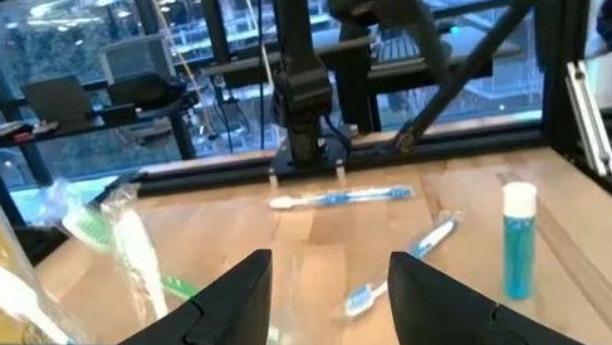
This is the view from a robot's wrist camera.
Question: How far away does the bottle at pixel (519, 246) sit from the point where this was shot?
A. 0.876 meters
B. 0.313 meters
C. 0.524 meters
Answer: B

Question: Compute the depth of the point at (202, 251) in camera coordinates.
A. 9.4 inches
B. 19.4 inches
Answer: B

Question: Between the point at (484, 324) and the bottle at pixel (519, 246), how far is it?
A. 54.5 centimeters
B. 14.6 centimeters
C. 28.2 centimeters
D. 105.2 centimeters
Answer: C

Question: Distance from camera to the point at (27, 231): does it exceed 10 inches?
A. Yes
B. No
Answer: A

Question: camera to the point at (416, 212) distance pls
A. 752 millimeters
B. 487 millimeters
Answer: B

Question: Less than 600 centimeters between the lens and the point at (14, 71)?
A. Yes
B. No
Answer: A

